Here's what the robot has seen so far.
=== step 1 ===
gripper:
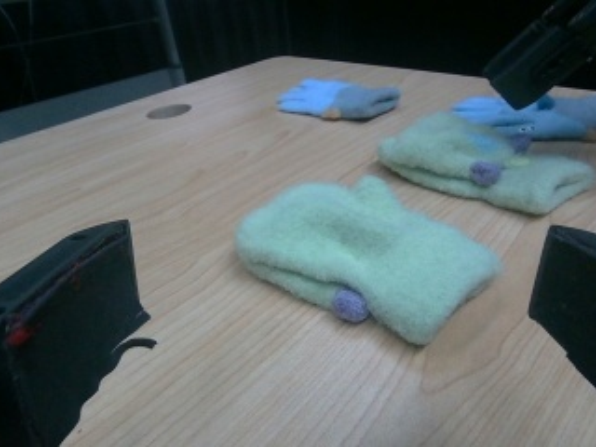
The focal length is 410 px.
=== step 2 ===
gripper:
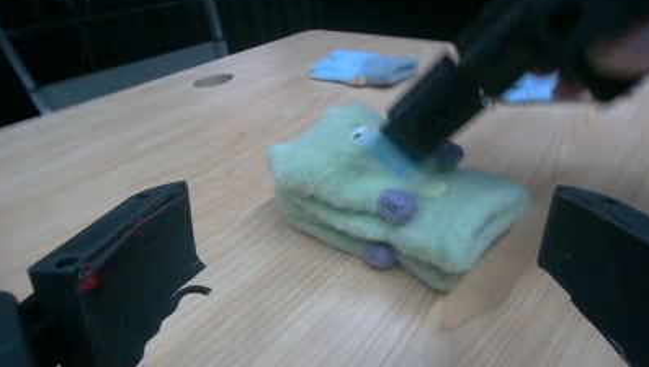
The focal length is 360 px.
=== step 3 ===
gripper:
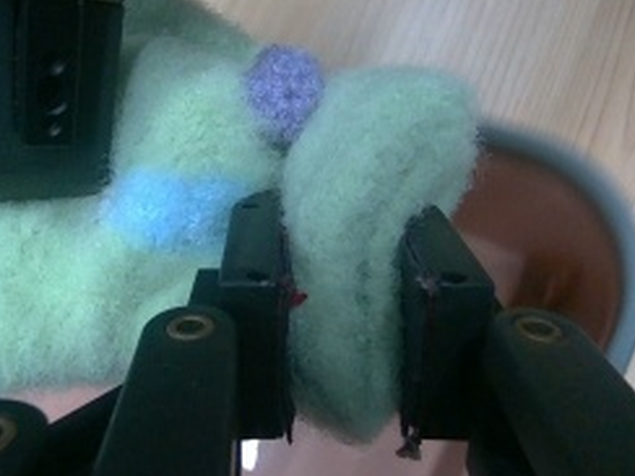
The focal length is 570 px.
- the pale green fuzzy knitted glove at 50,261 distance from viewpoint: 10.2 centimetres
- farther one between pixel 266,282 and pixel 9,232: Pixel 9,232
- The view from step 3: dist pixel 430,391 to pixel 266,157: 4.5 centimetres
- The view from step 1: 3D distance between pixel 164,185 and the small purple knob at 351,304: 18.8 centimetres
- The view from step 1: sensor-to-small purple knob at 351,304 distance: 16.5 centimetres
